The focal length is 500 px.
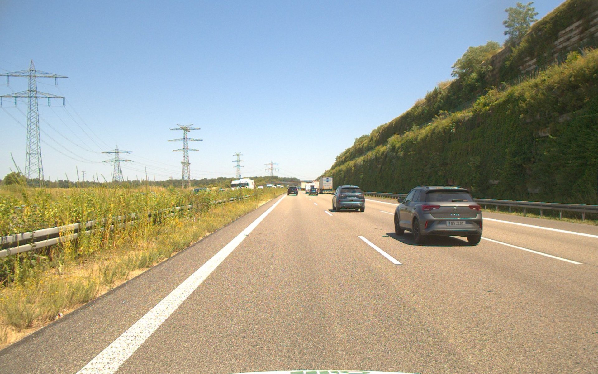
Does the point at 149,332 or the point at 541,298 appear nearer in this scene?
the point at 149,332

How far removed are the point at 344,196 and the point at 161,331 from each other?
25656 millimetres

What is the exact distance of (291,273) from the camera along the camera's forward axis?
8.98 m

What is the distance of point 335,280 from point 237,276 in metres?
1.73

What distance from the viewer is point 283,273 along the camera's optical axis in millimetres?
9043

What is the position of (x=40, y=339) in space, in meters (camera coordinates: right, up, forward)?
(-2.63, -1.48, 5.03)

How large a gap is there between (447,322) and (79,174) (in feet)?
24.9

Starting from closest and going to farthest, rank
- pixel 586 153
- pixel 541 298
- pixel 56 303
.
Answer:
pixel 56 303
pixel 541 298
pixel 586 153

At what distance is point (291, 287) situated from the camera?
7.76 metres

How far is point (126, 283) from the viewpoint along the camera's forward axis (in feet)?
26.7

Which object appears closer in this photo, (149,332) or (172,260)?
(149,332)

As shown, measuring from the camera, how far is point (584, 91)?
29573 millimetres

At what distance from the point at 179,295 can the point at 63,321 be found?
1.72 m

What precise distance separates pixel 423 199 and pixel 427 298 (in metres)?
7.08

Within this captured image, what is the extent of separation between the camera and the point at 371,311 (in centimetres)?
618

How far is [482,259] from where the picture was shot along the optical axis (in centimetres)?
1076

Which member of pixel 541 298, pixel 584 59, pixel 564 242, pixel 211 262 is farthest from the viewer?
pixel 584 59

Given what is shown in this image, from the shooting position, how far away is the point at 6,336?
500 cm

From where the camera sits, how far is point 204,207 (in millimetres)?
21884

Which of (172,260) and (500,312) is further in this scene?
(172,260)

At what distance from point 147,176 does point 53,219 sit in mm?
4819

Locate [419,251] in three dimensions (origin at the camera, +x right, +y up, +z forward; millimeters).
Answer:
(2836, -1562, 12326)

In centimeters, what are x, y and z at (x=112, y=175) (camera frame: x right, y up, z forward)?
(-512, 20, 1346)
